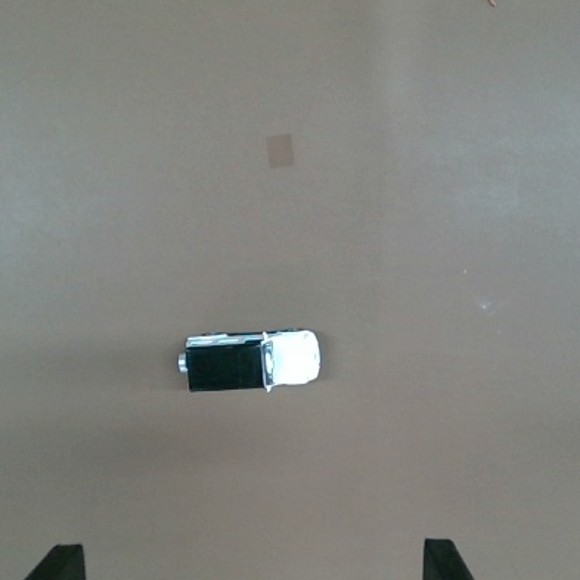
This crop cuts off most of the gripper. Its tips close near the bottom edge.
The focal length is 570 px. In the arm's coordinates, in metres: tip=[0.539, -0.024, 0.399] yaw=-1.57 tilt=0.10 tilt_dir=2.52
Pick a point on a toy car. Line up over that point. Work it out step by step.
Toy car: at (281, 357)
Spot straight below the gripper: (306, 334)
Gap right in the image ≈ -0.024 m
Gap up in the image ≈ -0.022 m
Image right, in the arm's axes = (cos(yaw), sin(yaw)) = (cos(-1.57), sin(-1.57)) = (0.001, -1.000)
Image up, in the arm's axes = (-sin(yaw), cos(yaw)) = (1.000, 0.001)
Move = gap right × image right + gap up × image up = -0.024 × (0.001, -1.000) + (-0.022) × (1.000, 0.001) = (-0.022, 0.024) m
New position = tip + move = (0.539, -0.024) + (-0.022, 0.024) = (0.517, 0.000) m
Distance to move = √((-0.022)² + 0.024²) = 0.033 m
Lined up to begin with (within 0.02 m)? 0.033 ≥ 0.02, so no
